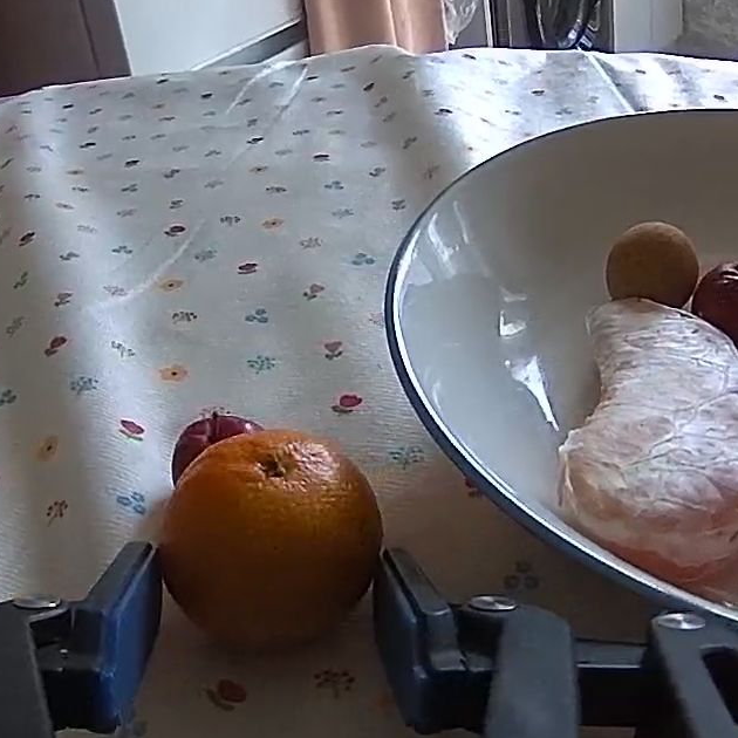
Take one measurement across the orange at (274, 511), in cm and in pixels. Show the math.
Physical size ~ 3.6 cm
Edges: (240, 649), (295, 431)
Size in pixels = sqrt((295 - 240)**2 + (649 - 431)**2) = 225 px
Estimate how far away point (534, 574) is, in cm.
16.4
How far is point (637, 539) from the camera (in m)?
0.132
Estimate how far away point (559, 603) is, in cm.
15.6
